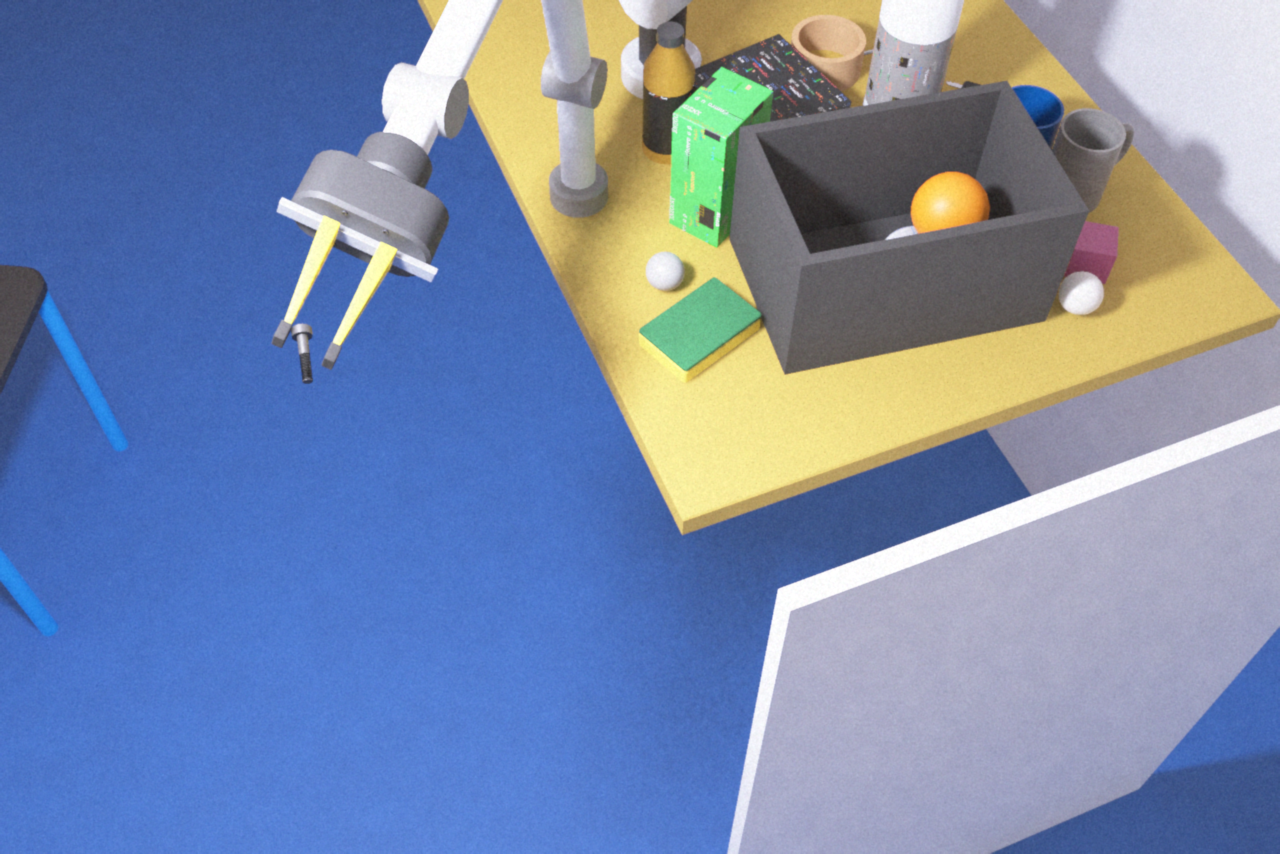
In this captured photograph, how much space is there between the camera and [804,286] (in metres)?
1.306

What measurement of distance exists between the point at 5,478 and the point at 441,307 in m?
0.864

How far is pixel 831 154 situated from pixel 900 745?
637 millimetres

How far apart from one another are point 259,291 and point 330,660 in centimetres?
85.2

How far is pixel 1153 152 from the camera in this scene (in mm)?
1829

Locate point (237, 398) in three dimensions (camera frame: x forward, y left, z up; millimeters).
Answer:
(2554, 767, 54)

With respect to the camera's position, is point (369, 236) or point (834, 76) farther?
point (834, 76)

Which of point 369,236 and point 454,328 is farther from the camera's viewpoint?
point 454,328

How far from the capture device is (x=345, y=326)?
3.290 ft

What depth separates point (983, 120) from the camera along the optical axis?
146.0 centimetres

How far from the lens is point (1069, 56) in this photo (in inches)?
76.32

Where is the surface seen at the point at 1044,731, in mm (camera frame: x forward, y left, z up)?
(1620, -489, -368)

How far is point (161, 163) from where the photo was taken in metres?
2.922

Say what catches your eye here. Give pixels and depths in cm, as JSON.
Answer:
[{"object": "bottle", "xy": [665, 90], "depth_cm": 151.1}, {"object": "sponge", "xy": [699, 329], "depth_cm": 142.0}]

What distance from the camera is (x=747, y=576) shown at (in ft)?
7.677

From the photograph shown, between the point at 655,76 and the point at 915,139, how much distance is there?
29.7 cm

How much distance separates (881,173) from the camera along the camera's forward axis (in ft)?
4.876

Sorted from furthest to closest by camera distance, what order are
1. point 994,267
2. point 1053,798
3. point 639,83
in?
point 1053,798, point 639,83, point 994,267
